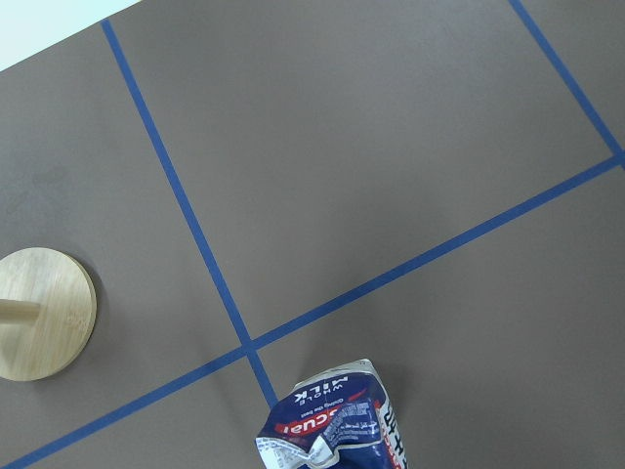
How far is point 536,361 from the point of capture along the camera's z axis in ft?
1.328

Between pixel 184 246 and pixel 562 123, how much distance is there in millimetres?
392

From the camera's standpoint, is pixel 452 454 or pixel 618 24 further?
pixel 618 24

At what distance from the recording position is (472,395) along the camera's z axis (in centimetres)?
40.4

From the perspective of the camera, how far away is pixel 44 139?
488 millimetres

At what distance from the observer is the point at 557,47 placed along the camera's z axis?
0.461 meters

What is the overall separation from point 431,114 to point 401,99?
34 mm

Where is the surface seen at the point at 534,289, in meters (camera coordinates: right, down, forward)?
(0.203, 0.048, 0.417)

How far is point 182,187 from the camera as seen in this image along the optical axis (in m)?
0.464

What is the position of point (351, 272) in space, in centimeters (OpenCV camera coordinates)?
(3.6, 3.3, 43.4)

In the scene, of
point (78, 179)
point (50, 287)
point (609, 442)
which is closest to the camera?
point (609, 442)

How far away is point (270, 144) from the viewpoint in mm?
466

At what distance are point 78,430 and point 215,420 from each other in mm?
131

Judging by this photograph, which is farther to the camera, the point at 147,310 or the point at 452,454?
the point at 147,310

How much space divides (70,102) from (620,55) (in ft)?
1.889

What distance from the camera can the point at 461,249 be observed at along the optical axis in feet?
1.408

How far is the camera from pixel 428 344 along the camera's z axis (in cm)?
41.5

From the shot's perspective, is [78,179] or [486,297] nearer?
[486,297]

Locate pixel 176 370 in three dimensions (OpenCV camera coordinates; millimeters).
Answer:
(-129, 126, 429)

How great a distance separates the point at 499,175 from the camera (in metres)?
0.440

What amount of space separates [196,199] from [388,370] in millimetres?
249

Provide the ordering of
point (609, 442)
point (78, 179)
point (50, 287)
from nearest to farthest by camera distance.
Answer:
point (609, 442) → point (50, 287) → point (78, 179)

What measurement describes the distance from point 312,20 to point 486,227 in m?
0.284
